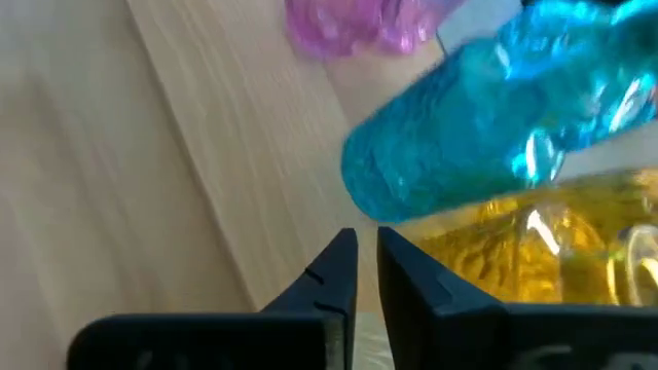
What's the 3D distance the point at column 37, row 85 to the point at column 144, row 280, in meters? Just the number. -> 0.112
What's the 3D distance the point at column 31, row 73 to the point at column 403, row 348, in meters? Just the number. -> 0.213
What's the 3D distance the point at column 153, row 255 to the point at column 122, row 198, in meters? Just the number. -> 0.033
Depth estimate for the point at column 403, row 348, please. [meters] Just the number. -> 0.076
